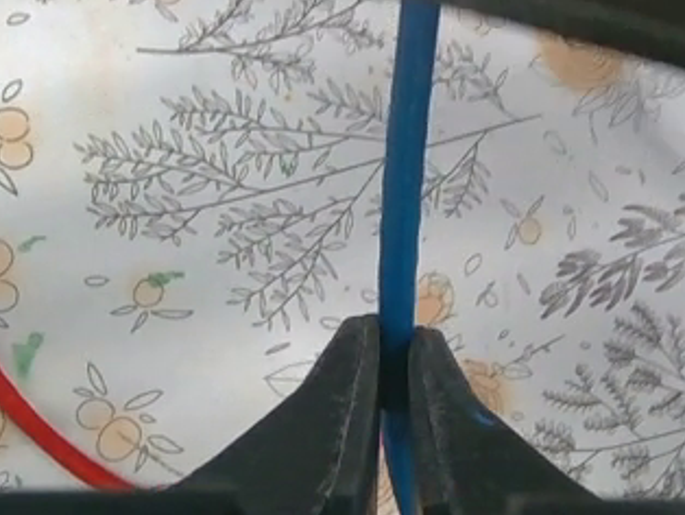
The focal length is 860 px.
Say the depth of the spot at pixel (x=371, y=166). -> about 275mm
Between the spot at pixel (x=29, y=450) and the spot at pixel (x=627, y=101), what's the distance? -> about 234mm
Can you see whether the spot at pixel (x=29, y=450) or the spot at pixel (x=664, y=169) is farther from the camera? -> the spot at pixel (x=664, y=169)
Range to the spot at pixel (x=657, y=391)? -> about 323mm
Could you estimate how far the spot at pixel (x=627, y=101) is from the camera? -> about 315mm
